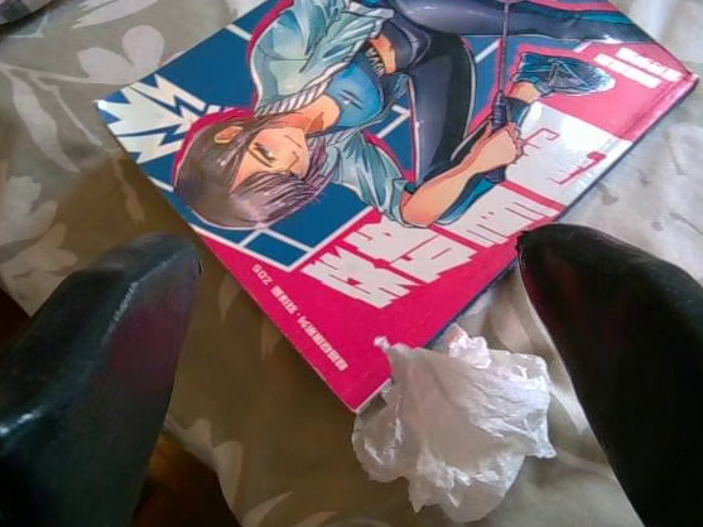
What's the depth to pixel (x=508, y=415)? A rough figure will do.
6 in
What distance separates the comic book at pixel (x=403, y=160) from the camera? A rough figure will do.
8 in
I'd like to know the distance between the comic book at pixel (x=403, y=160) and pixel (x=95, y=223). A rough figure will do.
5 in
